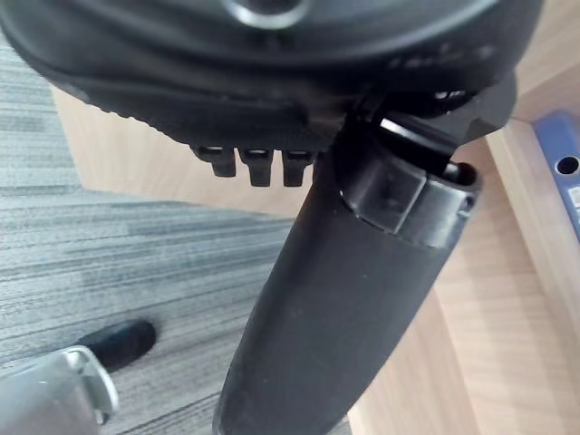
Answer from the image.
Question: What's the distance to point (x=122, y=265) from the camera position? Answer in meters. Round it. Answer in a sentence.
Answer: The range from the camera to point (x=122, y=265) is 0.50 m.

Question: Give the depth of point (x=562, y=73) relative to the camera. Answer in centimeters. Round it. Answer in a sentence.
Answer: Measured from the camera, point (x=562, y=73) is 26 cm away.

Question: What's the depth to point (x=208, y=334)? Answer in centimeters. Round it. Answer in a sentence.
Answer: Measured from the camera, point (x=208, y=334) is 53 cm away.

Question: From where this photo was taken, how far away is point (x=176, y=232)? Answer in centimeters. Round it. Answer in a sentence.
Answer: Point (x=176, y=232) has a depth from the camera of 55 cm.

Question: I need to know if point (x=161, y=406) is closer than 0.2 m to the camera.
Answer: no

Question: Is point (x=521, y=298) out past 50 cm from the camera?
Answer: yes

